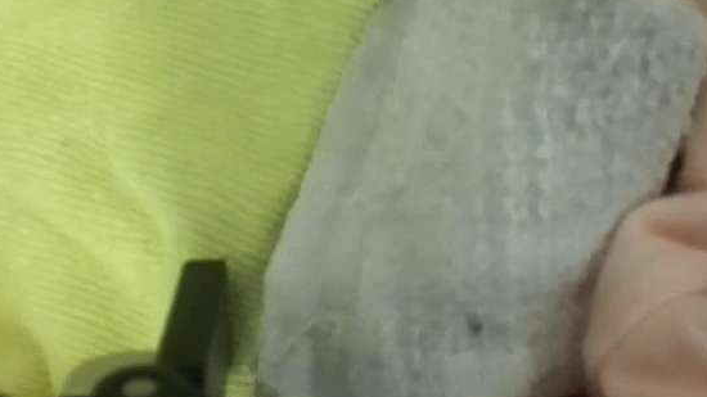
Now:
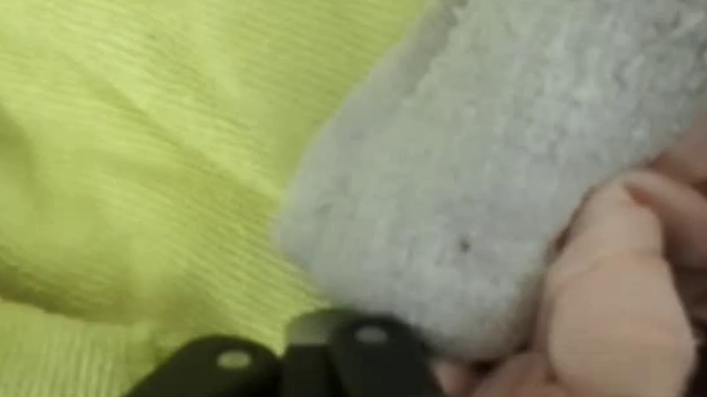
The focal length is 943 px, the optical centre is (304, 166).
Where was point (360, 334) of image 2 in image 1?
on the gripper
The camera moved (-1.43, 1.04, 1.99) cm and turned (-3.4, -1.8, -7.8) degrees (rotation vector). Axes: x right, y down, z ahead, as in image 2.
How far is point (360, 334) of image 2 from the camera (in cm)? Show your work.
Match in image 1: it moves with the camera, so can't triangulate
Depth by eye ≈ 12.8 cm
